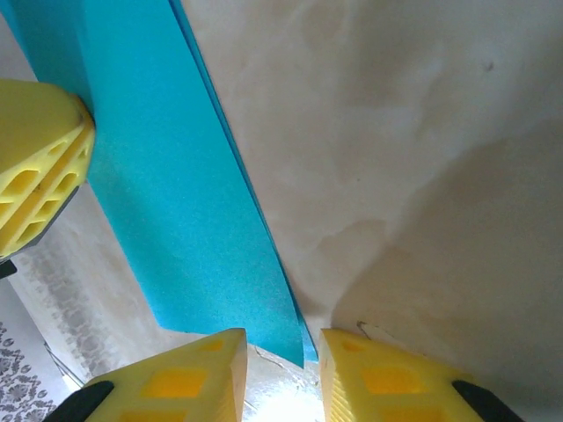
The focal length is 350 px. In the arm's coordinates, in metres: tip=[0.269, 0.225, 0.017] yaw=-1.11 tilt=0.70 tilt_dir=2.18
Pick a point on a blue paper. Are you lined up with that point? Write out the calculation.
Blue paper: at (167, 179)
Spot straight below the gripper: (301, 327)
Error right in the picture ≈ -0.052 m
Error up in the picture ≈ 0.032 m
Picture right, in the arm's axes = (cos(yaw), sin(yaw)) = (cos(-1.11), sin(-1.11)) = (0.445, -0.896)
Picture up, in the arm's axes = (-sin(yaw), cos(yaw)) = (0.896, 0.445)
Move = error right × picture right + error up × picture up = -0.052 × (0.445, -0.896) + 0.032 × (0.896, 0.445) = (0.006, 0.061) m
Goal = tip + move = (0.269, 0.225) + (0.006, 0.061) = (0.275, 0.286) m
Distance to move = √(0.006² + 0.061²) = 0.061 m
Lined up (within 0.02 m)? 0.061 ≥ 0.02, so no
